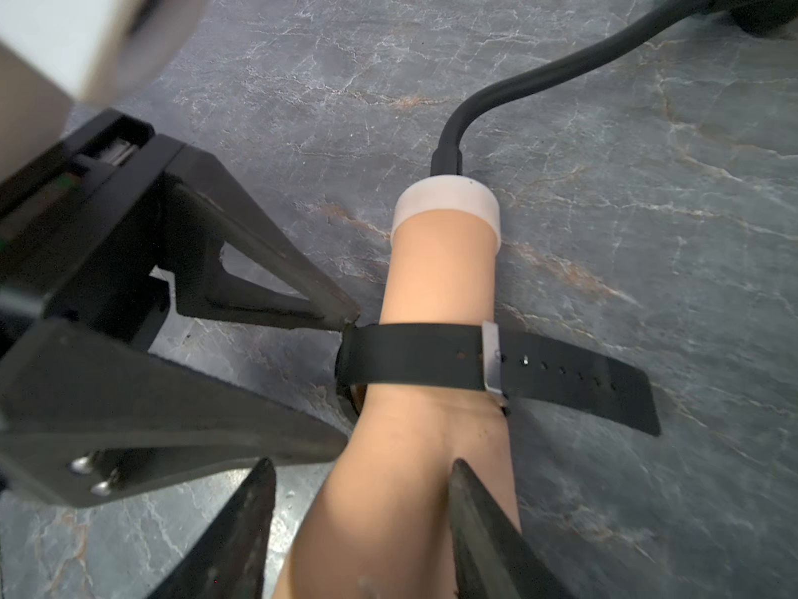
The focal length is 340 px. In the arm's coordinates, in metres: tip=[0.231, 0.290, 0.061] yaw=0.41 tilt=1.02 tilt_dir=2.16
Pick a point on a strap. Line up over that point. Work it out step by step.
Strap: pixel (428, 354)
Spot straight below the gripper: (361, 482)
Gap right in the image ≈ 0.022 m
Gap up in the image ≈ 0.032 m
Image right, in the arm's axes = (cos(yaw), sin(yaw)) = (cos(0.41), sin(0.41)) = (0.917, 0.399)
Image up, in the arm's axes = (-sin(yaw), cos(yaw)) = (-0.399, 0.917)
Move = gap right × image right + gap up × image up = 0.022 × (0.917, 0.399) + 0.032 × (-0.399, 0.917) = (0.007, 0.038) m
Target = tip + move = (0.231, 0.290) + (0.007, 0.038) = (0.238, 0.328) m
Length of the move = √(0.007² + 0.038²) = 0.039 m
Lined up before the move (within 0.02 m)? 0.039 ≥ 0.02, so no
